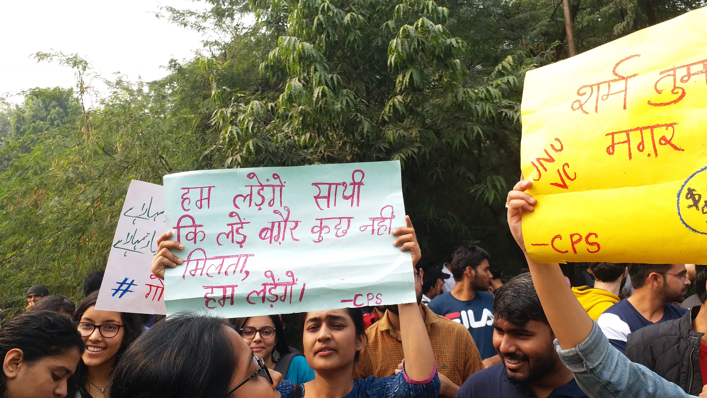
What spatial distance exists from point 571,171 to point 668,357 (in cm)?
134

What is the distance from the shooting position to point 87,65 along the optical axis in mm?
9094

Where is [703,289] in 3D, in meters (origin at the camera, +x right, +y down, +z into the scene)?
(1.55, 0.40, 2.32)

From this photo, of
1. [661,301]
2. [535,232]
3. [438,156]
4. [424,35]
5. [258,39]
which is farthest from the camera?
[258,39]

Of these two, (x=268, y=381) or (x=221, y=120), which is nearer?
(x=268, y=381)

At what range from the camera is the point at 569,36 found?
8633 millimetres

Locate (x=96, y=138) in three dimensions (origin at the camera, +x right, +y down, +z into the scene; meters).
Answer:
(-4.18, -0.98, 8.55)

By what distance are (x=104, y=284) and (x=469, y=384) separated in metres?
1.91

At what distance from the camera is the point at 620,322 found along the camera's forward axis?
296cm

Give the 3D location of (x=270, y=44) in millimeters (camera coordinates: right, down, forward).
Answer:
(-1552, -2873, 9797)

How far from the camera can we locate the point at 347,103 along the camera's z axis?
21.3 feet

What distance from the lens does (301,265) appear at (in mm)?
2342

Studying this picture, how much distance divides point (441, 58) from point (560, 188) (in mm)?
5147

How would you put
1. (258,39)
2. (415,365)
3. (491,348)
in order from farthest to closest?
(258,39), (491,348), (415,365)

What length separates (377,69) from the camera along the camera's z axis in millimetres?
7410

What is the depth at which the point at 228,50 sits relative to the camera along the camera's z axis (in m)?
11.0

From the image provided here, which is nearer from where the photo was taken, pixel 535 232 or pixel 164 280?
pixel 535 232

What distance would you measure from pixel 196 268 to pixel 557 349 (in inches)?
60.8

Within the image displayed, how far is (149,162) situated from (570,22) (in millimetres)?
7209

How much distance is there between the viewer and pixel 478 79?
8.28 meters

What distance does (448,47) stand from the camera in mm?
6203

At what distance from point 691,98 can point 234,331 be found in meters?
1.37

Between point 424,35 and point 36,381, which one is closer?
point 36,381
